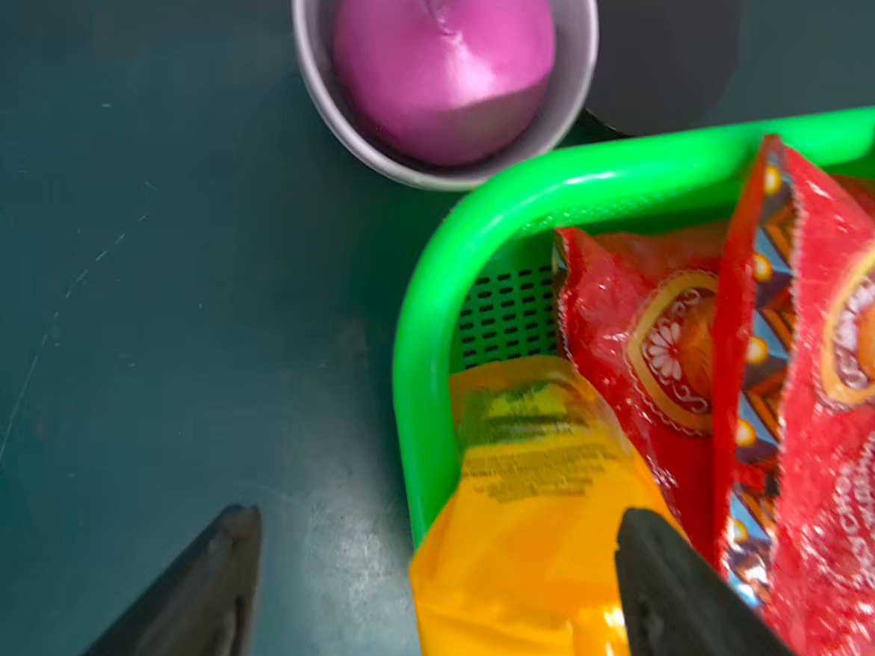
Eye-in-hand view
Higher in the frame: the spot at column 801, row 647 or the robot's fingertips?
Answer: The robot's fingertips are higher in the frame.
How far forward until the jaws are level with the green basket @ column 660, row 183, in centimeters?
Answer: Around 10.2 centimeters to go.
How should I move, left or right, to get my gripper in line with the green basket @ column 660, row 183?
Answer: The green basket @ column 660, row 183? right.
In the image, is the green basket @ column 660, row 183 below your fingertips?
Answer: No.
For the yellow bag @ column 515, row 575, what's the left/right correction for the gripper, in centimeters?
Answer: 1.7 centimeters right, roughly.
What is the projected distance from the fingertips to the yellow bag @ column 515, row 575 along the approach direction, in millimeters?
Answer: 8 millimeters.
